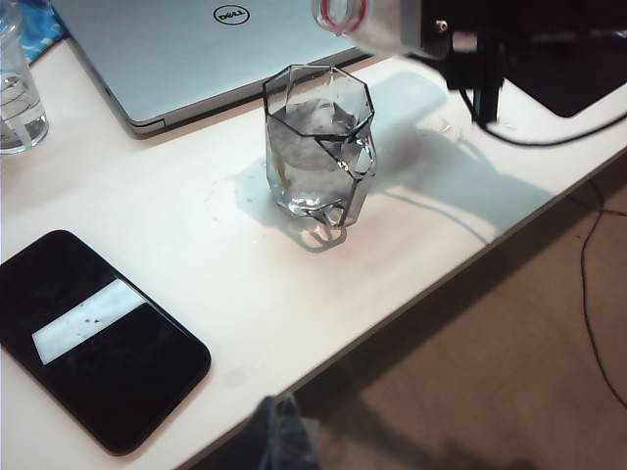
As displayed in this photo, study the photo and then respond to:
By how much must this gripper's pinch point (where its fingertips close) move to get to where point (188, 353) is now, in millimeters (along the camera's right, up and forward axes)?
(-80, -41, 204)

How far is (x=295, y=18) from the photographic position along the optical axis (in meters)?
0.51

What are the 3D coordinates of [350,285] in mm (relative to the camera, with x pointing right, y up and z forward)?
(22, -39, 351)

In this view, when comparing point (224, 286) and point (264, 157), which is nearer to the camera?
point (224, 286)

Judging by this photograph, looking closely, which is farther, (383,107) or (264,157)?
(383,107)

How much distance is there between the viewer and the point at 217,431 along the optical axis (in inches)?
11.15

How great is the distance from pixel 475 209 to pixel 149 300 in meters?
0.29

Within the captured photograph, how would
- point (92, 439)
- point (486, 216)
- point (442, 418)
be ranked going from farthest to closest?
point (442, 418)
point (486, 216)
point (92, 439)

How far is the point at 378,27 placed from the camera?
0.29m

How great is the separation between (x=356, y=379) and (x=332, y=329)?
0.83 m

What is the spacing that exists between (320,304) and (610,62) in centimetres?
51.1

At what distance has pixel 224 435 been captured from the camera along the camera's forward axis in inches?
11.22

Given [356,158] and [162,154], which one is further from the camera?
[162,154]

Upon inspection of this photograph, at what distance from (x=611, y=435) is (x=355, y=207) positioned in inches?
45.65

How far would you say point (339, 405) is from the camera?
1.07 metres

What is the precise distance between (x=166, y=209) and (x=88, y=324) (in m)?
0.11

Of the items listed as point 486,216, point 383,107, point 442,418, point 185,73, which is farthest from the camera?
point 442,418

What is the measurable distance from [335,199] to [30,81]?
0.895 ft

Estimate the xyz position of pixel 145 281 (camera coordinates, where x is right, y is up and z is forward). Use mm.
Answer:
(-132, -34, 335)

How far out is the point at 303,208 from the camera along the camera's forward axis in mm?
366

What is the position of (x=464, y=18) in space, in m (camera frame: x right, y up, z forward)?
(0.092, 0.141, 0.288)

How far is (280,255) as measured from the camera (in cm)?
36.0

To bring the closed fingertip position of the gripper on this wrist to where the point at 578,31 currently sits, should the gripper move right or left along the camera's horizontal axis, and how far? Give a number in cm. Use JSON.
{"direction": "right", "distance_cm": 17.6}

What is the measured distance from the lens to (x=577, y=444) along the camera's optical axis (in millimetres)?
1079

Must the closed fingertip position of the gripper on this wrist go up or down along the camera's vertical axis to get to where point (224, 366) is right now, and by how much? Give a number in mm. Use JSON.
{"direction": "down", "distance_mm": 52}

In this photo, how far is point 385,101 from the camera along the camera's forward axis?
1.576 ft

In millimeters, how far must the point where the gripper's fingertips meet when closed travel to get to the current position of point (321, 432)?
1026
